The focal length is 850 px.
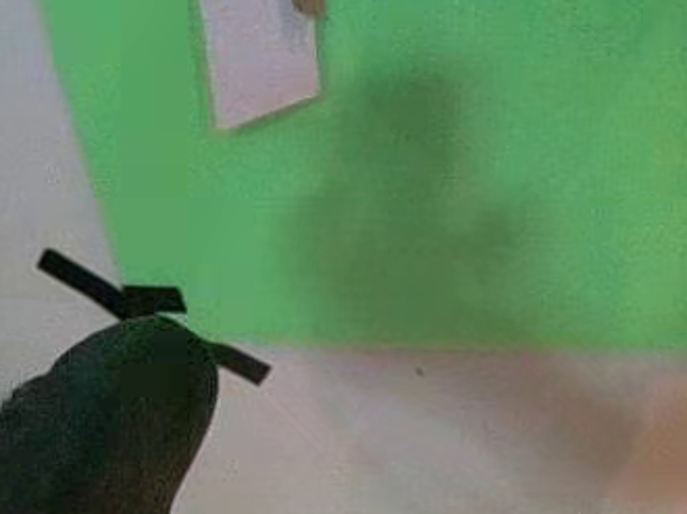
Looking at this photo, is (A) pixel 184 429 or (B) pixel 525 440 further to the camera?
(B) pixel 525 440

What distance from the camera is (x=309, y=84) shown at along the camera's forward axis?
1.035ft

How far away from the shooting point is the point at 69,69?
34.6 centimetres

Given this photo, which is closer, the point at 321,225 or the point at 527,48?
the point at 527,48

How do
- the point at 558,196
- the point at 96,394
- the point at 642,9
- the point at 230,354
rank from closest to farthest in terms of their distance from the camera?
the point at 96,394
the point at 642,9
the point at 558,196
the point at 230,354

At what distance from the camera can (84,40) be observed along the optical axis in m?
0.337

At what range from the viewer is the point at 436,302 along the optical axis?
0.403 meters

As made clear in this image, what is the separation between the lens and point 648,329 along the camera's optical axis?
399 millimetres

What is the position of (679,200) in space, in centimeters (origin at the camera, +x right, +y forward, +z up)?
(14.4, 35.3, 2.4)

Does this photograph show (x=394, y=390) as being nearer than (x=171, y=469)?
No

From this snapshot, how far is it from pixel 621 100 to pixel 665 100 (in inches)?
0.67

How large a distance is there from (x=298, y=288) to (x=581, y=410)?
167 millimetres

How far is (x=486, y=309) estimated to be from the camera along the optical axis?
402 millimetres

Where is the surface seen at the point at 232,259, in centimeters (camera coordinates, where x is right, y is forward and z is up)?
(-5.2, 39.8, -0.2)

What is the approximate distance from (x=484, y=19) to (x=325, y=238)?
0.401 feet

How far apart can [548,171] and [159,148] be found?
164 mm

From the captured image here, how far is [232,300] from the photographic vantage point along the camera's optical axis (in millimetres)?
415

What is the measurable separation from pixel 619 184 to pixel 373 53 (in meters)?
0.117

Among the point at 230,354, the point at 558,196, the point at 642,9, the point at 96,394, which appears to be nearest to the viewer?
the point at 96,394

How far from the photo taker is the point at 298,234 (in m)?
0.385

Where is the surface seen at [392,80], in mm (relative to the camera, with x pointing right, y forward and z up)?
(20, 334, 69)

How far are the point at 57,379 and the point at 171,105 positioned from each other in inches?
11.01

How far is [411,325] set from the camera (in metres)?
0.414
